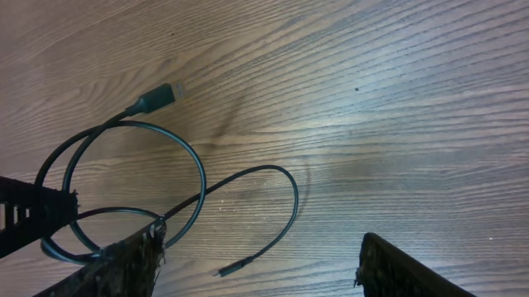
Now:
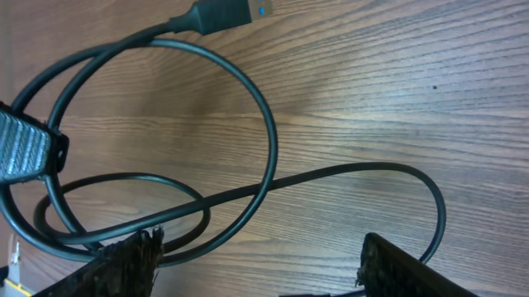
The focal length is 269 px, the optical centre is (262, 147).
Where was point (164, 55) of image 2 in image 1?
[103, 96]
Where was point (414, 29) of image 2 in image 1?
[329, 40]
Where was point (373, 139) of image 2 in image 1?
[313, 146]
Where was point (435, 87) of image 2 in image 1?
[357, 89]
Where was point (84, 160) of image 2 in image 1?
hidden
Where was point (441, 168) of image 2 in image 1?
[377, 162]
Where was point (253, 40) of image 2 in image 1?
[187, 69]
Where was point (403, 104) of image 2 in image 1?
[333, 108]
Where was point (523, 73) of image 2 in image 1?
[423, 67]
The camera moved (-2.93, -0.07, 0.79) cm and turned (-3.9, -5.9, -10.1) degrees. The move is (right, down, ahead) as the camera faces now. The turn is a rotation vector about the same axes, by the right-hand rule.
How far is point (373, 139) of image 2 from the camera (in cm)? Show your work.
Same point in image 1: (313, 146)
Lens distortion: small
Without the rotation = (313, 146) rotated by (3.9, 5.9, 10.1) degrees = (343, 139)
Disparity in x = 343 - 373 = -30 px
Pixels from centre = 343 - 262 = 81 px
Depth = (focal length * move right - pixels from centre * move ahead) / disparity = (269 * (-2.93) - 81 * 0.79) / (-30) = (-788.17 - 63.99) / (-30) = -852.16 / (-30) = 28.4 cm
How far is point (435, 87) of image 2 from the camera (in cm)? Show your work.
Same point in image 1: (357, 89)
Lens distortion: small
Without the rotation = (357, 89) rotated by (3.9, 5.9, 10.1) degrees = (402, 88)
Disparity in x = 402 - 435 = -33 px
Pixels from centre = 402 - 262 = 140 px
Depth = (focal length * move right - pixels from centre * move ahead) / disparity = (269 * (-2.93) - 140 * 0.79) / (-33) = (-788.17 - 110.6) / (-33) = -898.77 / (-33) = 27.2 cm
